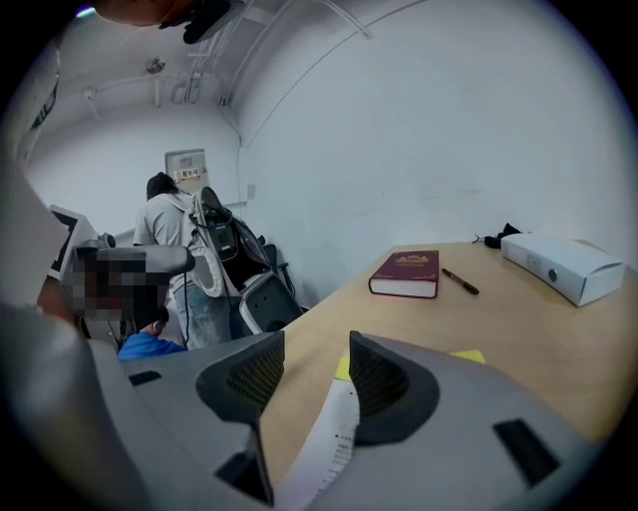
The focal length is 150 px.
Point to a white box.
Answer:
(561, 264)

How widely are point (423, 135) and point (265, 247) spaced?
1505 mm

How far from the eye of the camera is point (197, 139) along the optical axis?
1153 mm

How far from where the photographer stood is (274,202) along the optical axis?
1.351 m

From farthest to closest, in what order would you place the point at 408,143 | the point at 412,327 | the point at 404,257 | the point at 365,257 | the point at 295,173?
the point at 295,173 > the point at 365,257 > the point at 408,143 > the point at 404,257 > the point at 412,327

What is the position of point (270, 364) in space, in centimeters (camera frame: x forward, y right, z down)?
(7.9, -2.9, 6.7)

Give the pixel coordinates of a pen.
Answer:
[459,279]

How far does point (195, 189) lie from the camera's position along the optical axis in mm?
1233

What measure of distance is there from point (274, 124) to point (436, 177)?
1301 mm

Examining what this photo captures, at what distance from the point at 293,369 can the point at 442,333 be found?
236mm

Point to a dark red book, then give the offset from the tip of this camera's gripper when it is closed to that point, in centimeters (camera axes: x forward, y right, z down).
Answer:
(406, 272), offset (21.4, 21.2, -1.6)

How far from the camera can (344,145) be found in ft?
2.420

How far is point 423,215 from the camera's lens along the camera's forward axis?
0.608 meters

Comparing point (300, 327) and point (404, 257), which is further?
point (404, 257)

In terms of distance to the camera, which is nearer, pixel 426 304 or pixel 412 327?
pixel 412 327

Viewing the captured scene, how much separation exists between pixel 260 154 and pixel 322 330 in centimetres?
163.8

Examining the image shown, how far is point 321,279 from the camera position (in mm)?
1253

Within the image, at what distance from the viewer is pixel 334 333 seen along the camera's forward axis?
259mm

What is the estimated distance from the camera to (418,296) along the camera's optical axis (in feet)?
0.931

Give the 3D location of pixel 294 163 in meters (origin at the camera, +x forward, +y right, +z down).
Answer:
(1.031, -0.181, -0.714)
